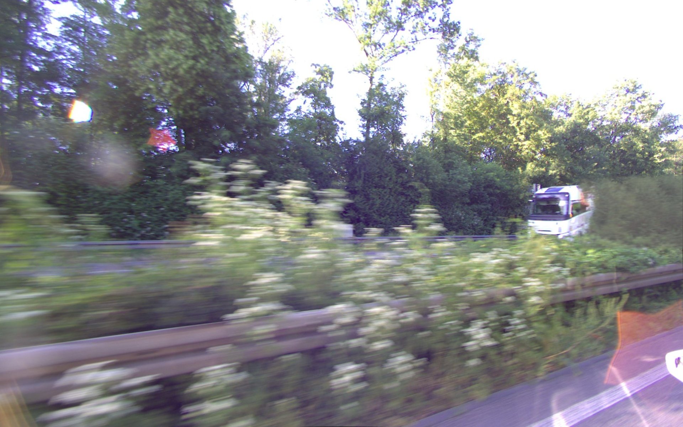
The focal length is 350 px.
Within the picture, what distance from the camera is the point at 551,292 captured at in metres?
4.33

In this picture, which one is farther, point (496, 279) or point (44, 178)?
point (44, 178)

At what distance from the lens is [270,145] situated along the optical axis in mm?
19332

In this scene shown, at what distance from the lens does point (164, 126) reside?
713 inches

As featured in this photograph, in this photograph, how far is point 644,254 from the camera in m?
5.58

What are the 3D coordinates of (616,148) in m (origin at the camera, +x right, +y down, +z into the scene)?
(35.57, -8.50, 45.74)

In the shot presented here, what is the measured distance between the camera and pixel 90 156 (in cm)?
1675

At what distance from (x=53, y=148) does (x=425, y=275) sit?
1857 centimetres

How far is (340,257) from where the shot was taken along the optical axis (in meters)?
2.81

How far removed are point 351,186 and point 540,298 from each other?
19577mm

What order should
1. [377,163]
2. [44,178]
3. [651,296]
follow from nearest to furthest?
[651,296]
[44,178]
[377,163]

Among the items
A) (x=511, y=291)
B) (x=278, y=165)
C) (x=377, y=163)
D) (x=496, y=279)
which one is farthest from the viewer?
(x=377, y=163)

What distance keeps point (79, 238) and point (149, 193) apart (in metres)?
4.05

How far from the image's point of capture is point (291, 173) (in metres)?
20.4

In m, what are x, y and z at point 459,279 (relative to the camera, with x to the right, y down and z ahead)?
(1.08, 0.57, 3.28)

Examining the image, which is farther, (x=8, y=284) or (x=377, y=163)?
(x=377, y=163)

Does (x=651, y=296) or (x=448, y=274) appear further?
(x=651, y=296)

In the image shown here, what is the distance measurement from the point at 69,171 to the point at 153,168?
10.9 ft

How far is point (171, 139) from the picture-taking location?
1744cm

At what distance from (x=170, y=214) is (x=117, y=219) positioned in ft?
7.15

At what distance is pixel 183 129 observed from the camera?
66.3 ft

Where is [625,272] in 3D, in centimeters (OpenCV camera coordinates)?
(438, 84, 544)

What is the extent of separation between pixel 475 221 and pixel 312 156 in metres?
13.8
